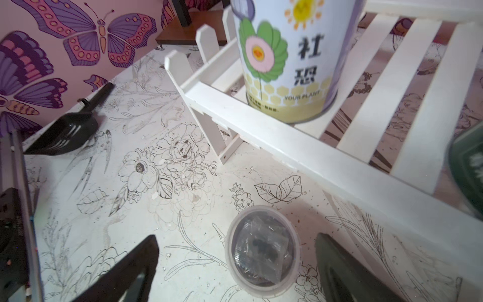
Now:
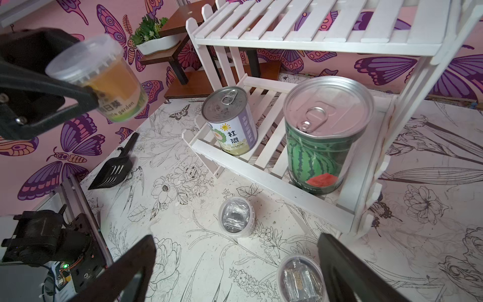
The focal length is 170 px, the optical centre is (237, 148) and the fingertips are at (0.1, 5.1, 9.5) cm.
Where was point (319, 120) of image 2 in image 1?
out of view
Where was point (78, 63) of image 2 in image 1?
out of view
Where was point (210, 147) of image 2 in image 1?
[226, 98]
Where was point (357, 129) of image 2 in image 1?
out of view
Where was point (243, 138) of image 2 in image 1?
[329, 73]
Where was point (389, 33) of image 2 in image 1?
out of view
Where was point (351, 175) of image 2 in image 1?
out of view
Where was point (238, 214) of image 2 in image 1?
[266, 246]
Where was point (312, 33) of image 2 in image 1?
out of view
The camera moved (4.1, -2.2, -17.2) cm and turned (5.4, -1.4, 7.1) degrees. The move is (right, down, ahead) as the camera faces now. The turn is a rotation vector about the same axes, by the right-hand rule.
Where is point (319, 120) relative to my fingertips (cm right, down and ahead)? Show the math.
Match in image 1: out of view, so can't triangulate
Depth by eye ≈ 15.3 cm
Right of the camera = (x − centre x) × depth ÷ focal length = (319 − 237) × 15.3 ÷ 170 = 7.4 cm
Down from the camera = (y − centre y) × depth ÷ focal length = (120 − 148) × 15.3 ÷ 170 = -2.5 cm
Offset = (right, down, depth) − fingertips = (7.4, -2.5, 15.3) − (0.1, 5.1, 9.5) = (7.3, -7.6, 5.8) cm
Would the fingertips close on that exact spot? no
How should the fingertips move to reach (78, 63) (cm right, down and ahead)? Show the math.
Match in image 1: out of view, so can't triangulate
Depth by eye ≈ 14.6 cm
Right of the camera ≈ -13.7 cm
Down from the camera ≈ -6.8 cm
Offset = (right, down, depth) − fingertips = (-13.7, -6.8, 14.6) − (0.1, 5.1, 9.5) = (-13.8, -11.9, 5.1) cm
Would the fingertips close on that exact spot? no
